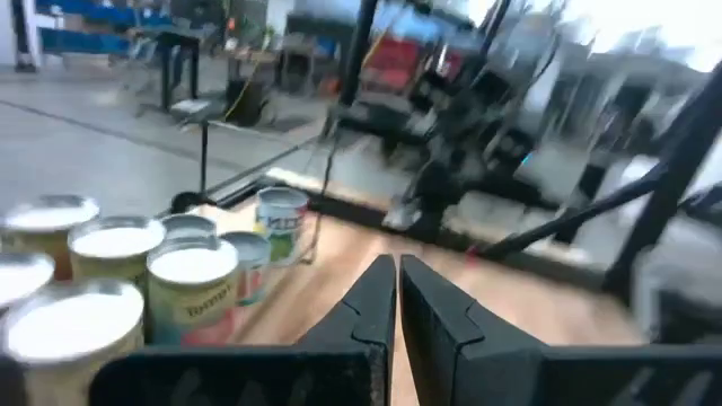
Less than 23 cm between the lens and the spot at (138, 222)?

Nope.

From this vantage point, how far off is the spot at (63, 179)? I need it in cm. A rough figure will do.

254 cm.

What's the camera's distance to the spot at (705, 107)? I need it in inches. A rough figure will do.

21 in.

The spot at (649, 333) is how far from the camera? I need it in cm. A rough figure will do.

58 cm.

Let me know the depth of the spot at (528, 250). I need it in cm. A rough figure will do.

76 cm.

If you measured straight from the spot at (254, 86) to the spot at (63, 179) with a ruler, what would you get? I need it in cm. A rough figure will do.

272 cm.

